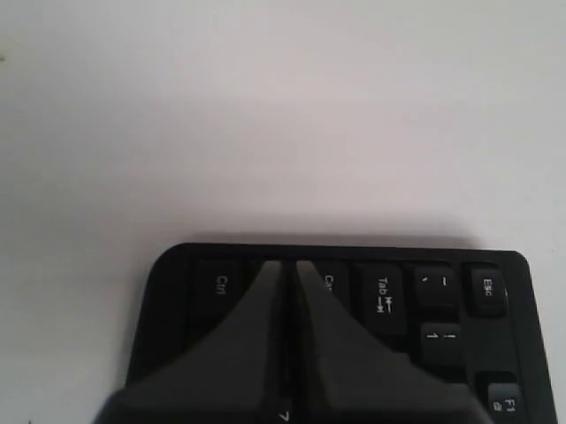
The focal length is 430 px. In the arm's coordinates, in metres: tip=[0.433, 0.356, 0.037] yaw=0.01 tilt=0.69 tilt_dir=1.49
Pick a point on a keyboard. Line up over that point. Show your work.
Keyboard: at (383, 296)
Where the gripper would land: (273, 324)
Gap right in the picture: about 0.037 m
Gap up in the picture: about 0.009 m
Picture right, in the arm's axes = (cos(yaw), sin(yaw)) = (cos(0.01), sin(0.01)) = (1.000, 0.010)
Picture up, in the arm's axes = (-sin(yaw), cos(yaw)) = (-0.010, 1.000)
Move = gap right * picture right + gap up * picture up = 0.037 * (1.000, 0.010) + 0.009 * (-0.010, 1.000) = (0.037, 0.009) m
Goal = tip + move = (0.433, 0.356) + (0.037, 0.009) = (0.470, 0.365) m
Length of the move = sqrt(0.037^2 + 0.009^2) = 0.038 m
Lined up before moving (within 0.02 m)? 0.038 >= 0.02, so no
